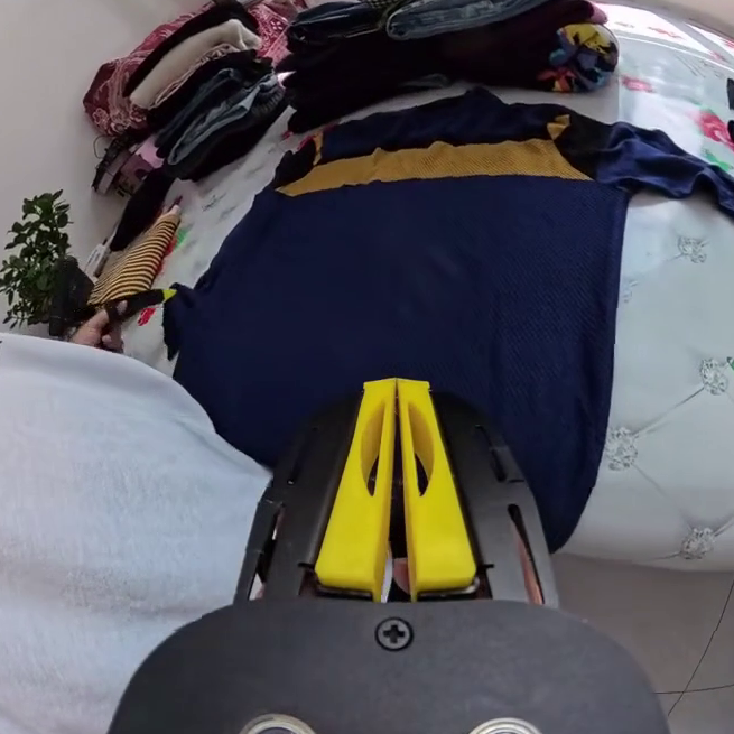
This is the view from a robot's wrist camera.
Which one's further back, pixel (277, 375) or pixel (189, 637)? -> pixel (277, 375)
Which one's further back, pixel (434, 337) or pixel (465, 165)? -> pixel (465, 165)
Which one's further back, pixel (234, 202) or pixel (279, 351)? -> pixel (234, 202)
Pixel (132, 252) — depth? (in centimeters) -> 67.3 centimetres
Pixel (189, 637) is how far from pixel (234, 202)? (in centimeters) -> 74.9 centimetres
